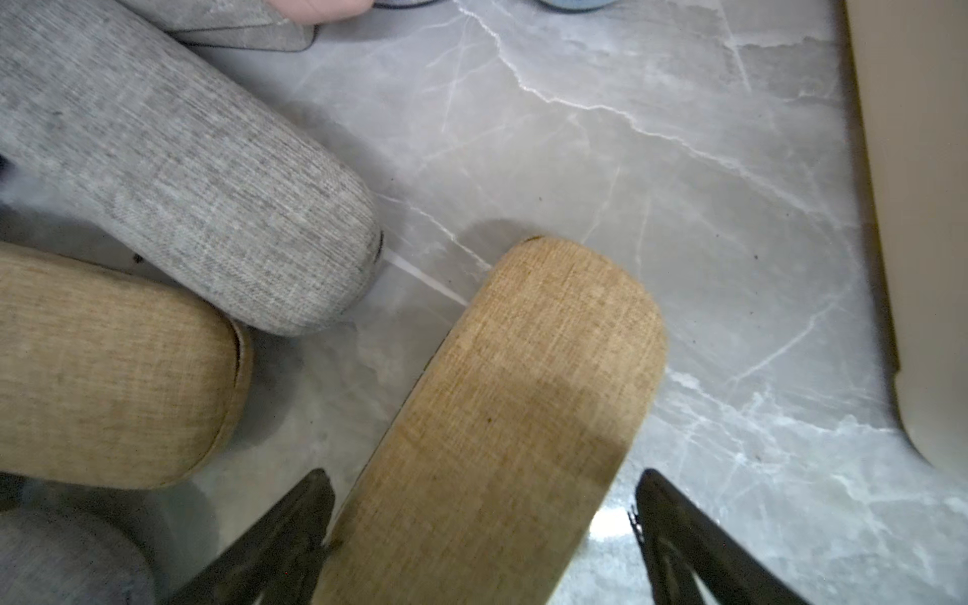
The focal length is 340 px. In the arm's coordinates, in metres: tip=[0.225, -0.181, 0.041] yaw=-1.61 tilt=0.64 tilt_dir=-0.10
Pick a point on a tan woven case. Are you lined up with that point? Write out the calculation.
Tan woven case: at (497, 419)
Where the gripper would land if lowered vertically: (482, 490)
Gap right in the picture: about 0.004 m
Gap up in the picture: about 0.019 m
Picture right, in the arm's axes = (cos(yaw), sin(yaw)) = (cos(-1.61), sin(-1.61)) = (-0.039, -0.999)
Picture up, in the arm's axes = (-sin(yaw), cos(yaw)) = (0.999, -0.039)
Move = gap right * picture right + gap up * picture up = 0.004 * (-0.039, -0.999) + 0.019 * (0.999, -0.039) = (0.019, -0.005) m
New position = tip + move = (0.225, -0.181) + (0.019, -0.005) = (0.244, -0.186) m
Distance to move = sqrt(0.019^2 + (-0.005)^2) = 0.01965 m
Lined up (within 0.02 m)? 0.01965 < 0.02, so yes
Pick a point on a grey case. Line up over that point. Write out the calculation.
Grey case: at (182, 182)
Where the gripper would land if lowered vertically: (482, 490)
Gap right in the picture: about -0.088 m
Gap up in the picture: about 0.083 m
Picture right, in the arm's axes = (cos(yaw), sin(yaw)) = (cos(-1.61), sin(-1.61)) = (-0.039, -0.999)
Picture up, in the arm's axes = (-sin(yaw), cos(yaw)) = (0.999, -0.039)
Move = gap right * picture right + gap up * picture up = -0.088 * (-0.039, -0.999) + 0.083 * (0.999, -0.039) = (0.086, 0.085) m
New position = tip + move = (0.225, -0.181) + (0.086, 0.085) = (0.311, -0.096) m
Distance to move = sqrt(0.086^2 + 0.085^2) = 0.121 m
Lined up already (within 0.02 m)? 0.121 >= 0.02, so no
